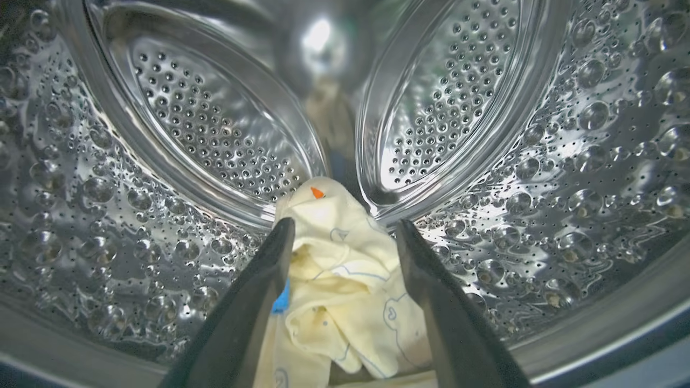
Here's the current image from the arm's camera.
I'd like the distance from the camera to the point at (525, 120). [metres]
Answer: 0.315 metres
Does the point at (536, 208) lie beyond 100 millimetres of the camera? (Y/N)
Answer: Y
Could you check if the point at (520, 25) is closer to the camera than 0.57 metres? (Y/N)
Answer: Y
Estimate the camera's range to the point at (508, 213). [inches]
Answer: 11.5 inches
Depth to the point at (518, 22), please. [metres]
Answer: 0.281 metres
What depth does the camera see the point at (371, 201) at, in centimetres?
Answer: 39.1 centimetres
